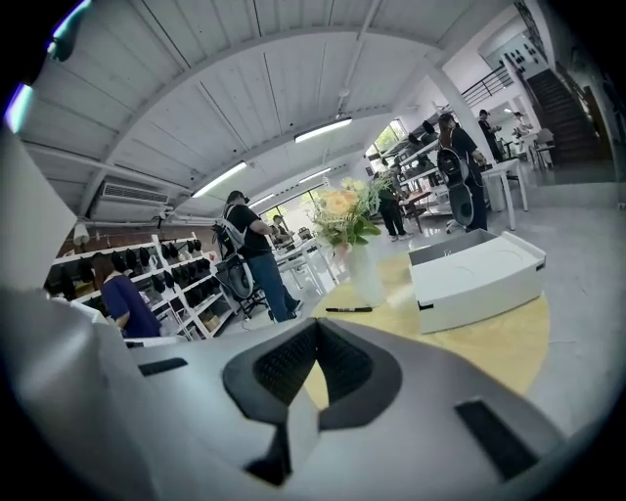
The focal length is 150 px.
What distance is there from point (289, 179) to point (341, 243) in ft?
15.46

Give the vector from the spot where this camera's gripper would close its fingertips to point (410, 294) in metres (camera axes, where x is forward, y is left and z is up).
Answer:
(0.221, -0.236, -0.062)

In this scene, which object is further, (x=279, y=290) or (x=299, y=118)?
(x=299, y=118)

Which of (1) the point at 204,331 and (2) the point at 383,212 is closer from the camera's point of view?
(1) the point at 204,331

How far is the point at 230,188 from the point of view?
3.45m

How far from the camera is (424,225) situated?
266.0 centimetres

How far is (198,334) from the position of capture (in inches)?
65.37

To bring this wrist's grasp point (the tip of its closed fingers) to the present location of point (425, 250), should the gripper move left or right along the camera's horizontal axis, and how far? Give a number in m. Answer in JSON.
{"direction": "right", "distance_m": 0.325}

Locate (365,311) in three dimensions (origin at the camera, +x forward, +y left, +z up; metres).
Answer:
(0.357, -0.121, -0.164)

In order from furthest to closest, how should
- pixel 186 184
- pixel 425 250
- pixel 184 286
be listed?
1. pixel 186 184
2. pixel 184 286
3. pixel 425 250

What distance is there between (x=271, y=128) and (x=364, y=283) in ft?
9.91

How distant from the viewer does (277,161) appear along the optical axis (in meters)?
3.40

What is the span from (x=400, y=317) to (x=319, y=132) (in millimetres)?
3102

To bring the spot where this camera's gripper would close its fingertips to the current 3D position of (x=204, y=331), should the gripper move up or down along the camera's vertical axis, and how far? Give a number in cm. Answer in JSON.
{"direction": "down", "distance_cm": 124.0}

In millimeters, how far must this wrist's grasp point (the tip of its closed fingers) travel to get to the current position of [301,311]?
1996

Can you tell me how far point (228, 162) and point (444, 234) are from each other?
4094 millimetres

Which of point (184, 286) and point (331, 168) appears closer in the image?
point (184, 286)

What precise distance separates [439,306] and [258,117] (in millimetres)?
2877

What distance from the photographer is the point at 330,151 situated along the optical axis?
399.2cm

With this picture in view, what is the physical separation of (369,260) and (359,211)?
0.13 metres

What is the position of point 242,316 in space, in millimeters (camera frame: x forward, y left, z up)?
(2630, 1538, -1376)

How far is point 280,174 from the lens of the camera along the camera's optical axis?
4.19 m

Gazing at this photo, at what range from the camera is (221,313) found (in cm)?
268.0

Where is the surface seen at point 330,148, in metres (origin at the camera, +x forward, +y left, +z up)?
(3.818, -0.334, 2.905)

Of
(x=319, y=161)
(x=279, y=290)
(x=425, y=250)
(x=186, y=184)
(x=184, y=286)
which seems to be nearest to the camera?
(x=425, y=250)

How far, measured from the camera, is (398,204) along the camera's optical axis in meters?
2.43

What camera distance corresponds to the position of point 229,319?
2695 millimetres
